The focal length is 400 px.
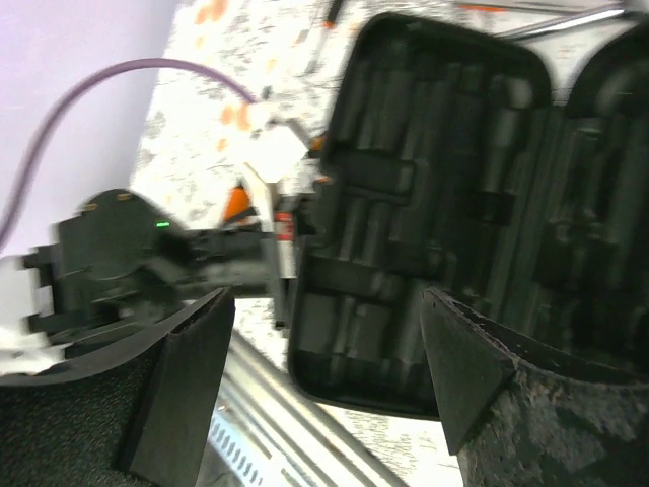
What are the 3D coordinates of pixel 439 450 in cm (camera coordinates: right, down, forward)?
(8.7, 15.8, 30.7)

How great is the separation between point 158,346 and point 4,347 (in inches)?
10.45

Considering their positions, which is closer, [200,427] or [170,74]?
[200,427]

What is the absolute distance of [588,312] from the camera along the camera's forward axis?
0.799ft

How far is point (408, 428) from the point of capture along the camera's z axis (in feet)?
1.063

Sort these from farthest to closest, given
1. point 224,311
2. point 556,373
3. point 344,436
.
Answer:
point 344,436 > point 224,311 > point 556,373

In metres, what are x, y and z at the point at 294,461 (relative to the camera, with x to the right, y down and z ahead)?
(-0.034, 0.213, 0.395)

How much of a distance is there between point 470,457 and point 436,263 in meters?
0.185

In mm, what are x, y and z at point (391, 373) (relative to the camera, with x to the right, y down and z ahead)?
(45, 88, 279)

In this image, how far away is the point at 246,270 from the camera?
292mm

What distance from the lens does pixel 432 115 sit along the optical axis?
260mm

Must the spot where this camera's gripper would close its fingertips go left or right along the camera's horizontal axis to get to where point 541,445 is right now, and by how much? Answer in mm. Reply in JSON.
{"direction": "right", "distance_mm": 35}

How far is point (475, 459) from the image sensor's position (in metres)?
0.092

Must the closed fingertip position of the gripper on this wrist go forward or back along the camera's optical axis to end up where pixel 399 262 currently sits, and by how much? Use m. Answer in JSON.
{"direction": "forward", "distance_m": 0.119}

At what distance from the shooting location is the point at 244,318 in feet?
1.496

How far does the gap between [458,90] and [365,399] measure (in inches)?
8.54

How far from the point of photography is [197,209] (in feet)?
1.738

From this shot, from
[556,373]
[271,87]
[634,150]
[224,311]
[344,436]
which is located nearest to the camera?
[556,373]

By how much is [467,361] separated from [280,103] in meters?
0.405

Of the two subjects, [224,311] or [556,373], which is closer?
[556,373]

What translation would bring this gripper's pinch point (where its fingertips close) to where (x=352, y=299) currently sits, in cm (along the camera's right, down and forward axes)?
(1.7, 1.6, 11.9)

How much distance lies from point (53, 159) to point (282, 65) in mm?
420

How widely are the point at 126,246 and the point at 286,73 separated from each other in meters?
0.295

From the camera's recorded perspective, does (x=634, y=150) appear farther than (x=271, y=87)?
No

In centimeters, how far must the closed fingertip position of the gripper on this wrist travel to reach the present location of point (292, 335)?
12.4

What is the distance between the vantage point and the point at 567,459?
0.060 meters

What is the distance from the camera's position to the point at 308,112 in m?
0.417
